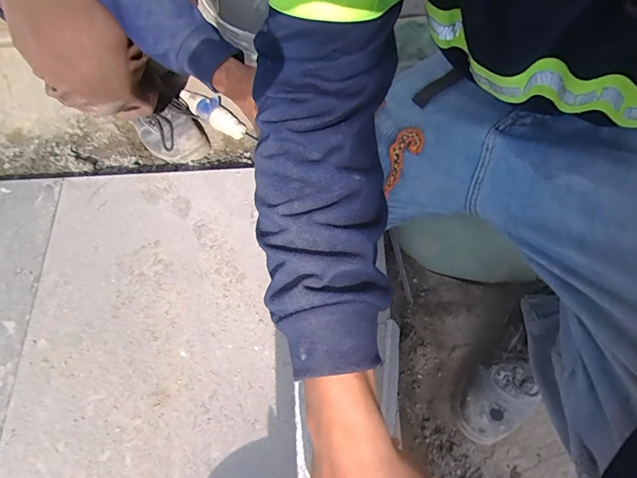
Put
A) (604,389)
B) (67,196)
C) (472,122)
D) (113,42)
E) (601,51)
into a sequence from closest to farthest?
(601,51) < (604,389) < (472,122) < (113,42) < (67,196)

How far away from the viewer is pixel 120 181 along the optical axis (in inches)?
28.27

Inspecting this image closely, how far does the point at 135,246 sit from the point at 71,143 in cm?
36.2

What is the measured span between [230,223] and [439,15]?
18.71 inches

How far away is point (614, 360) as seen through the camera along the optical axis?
0.890ft

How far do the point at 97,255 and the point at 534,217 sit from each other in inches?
26.04

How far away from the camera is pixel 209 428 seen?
563mm

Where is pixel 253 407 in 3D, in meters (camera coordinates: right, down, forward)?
(-0.096, 0.251, 0.571)

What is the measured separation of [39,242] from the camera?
26.73 inches

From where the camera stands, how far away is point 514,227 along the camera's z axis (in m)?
0.37

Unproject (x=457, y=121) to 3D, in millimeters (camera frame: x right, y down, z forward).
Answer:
(151, -128, 418)

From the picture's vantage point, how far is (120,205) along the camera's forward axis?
69.8 cm

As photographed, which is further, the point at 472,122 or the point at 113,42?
the point at 113,42

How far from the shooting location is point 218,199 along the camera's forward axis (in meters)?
0.69

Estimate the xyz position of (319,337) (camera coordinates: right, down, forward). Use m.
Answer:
(0.000, 0.057, 0.221)

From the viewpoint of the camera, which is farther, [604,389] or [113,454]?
[113,454]

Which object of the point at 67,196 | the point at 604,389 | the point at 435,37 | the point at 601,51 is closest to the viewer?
the point at 601,51

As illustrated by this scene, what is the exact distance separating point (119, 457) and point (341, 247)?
53.6 cm

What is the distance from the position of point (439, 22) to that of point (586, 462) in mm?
355

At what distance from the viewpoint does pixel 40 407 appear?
58.4 cm

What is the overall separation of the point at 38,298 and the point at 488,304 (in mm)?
787

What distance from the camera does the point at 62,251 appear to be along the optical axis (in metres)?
0.67

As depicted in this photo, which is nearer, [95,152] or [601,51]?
[601,51]
